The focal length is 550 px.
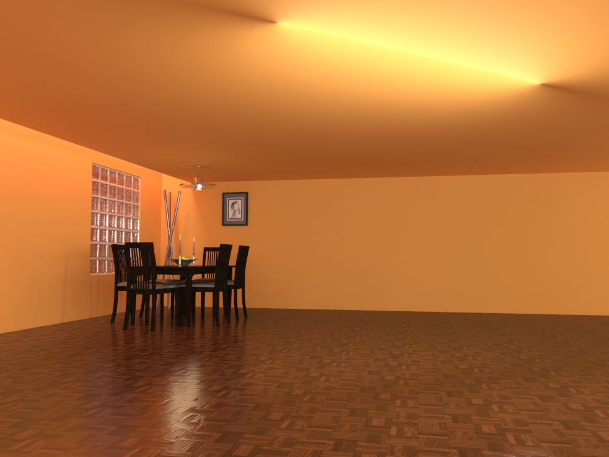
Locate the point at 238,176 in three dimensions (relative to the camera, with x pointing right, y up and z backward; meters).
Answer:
(-0.84, 0.67, -7.07)

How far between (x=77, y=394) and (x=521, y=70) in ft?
9.48

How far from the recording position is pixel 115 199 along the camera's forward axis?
6.60 metres

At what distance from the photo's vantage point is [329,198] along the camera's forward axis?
285 inches

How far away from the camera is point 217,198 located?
757cm

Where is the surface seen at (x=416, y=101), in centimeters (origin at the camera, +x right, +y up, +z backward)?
(75, 86, -371)

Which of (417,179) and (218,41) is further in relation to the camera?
(417,179)

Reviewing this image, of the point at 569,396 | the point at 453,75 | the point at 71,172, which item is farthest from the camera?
the point at 71,172

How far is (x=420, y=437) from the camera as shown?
78.3 inches

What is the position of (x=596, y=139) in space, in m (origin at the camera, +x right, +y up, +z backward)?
(2.59, 0.78, -4.85)

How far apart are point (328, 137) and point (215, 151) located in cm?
127

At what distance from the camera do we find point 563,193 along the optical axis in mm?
6652

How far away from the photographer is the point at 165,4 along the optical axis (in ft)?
7.63

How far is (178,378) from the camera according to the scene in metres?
2.97

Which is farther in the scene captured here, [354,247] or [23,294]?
[354,247]

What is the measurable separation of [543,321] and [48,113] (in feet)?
16.7

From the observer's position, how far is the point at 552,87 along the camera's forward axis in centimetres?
340

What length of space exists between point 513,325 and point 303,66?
12.0 ft

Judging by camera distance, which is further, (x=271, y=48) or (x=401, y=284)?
(x=401, y=284)

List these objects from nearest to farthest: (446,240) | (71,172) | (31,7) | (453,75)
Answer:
(31,7) < (453,75) < (71,172) < (446,240)

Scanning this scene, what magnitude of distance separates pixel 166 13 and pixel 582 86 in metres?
2.50

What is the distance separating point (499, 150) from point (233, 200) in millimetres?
3597

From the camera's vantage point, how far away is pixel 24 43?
2.76m
